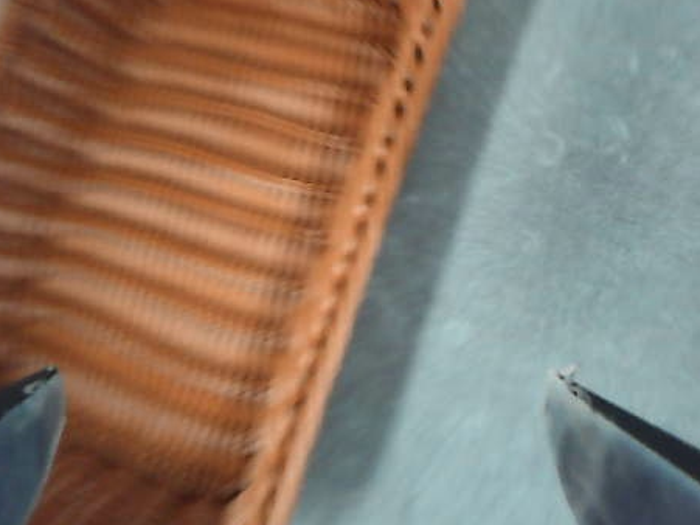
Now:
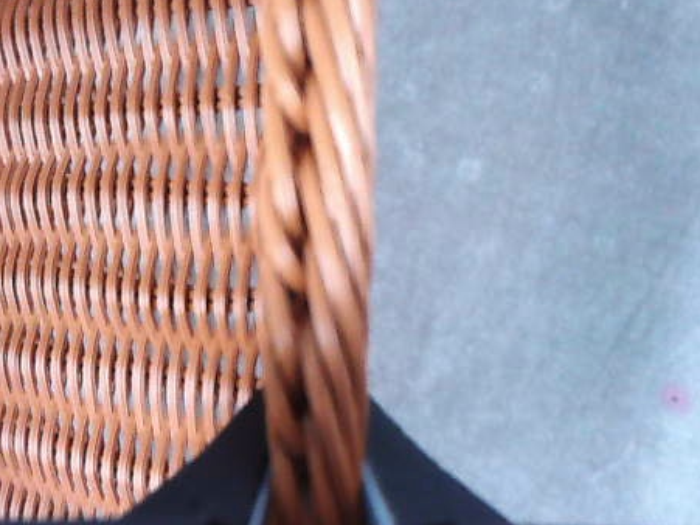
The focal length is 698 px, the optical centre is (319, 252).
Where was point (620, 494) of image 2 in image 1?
out of view
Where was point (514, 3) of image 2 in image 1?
[504, 153]
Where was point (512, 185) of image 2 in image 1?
[503, 351]
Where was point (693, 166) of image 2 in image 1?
out of view
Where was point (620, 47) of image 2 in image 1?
[620, 203]
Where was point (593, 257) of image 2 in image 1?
hidden
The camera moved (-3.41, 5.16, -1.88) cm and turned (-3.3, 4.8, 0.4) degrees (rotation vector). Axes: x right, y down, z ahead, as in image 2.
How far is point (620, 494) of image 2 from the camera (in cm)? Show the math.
In image 1: out of view, so can't triangulate
Estimated depth ≈ 28.6 cm
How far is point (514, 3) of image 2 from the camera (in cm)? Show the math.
In image 1: (504, 153)
Lens distortion: small
Corrected for the turn = (504, 153) rotated by (3.3, -4.8, -0.4) degrees = (443, 113)
Parallax in y = 113 - 3 = 110 px
Pixels from centre = 113 - 252 = -139 px
Depth = (focal length · move down - pixels from centre · move ahead) / parallax = (698 · 5.16 - (-139) · (-1.88)) / 110 = (3601.68 - 261.32) / 110 = 3340.36 / 110 = 30.4 cm
